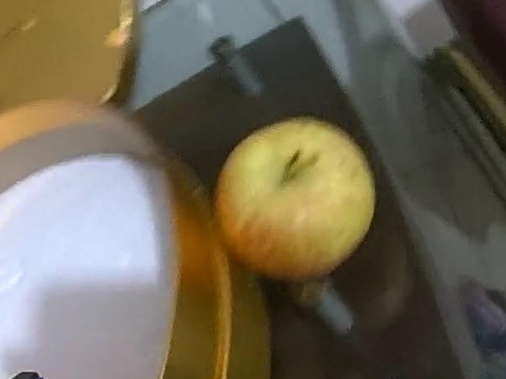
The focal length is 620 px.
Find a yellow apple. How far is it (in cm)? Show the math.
Pixel: (296, 194)
Edge pixels: (275, 124), (316, 278)
Span in pixels = √((316 - 275)² + (278 - 124)²) = 159 px
Physical span ≈ 7.7 cm
Depth = focal length × physical span / span in pixels = 620 × 7.7 / 159 = 30.0 cm
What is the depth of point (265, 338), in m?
0.309
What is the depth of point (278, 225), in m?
0.282
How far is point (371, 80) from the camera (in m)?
0.431
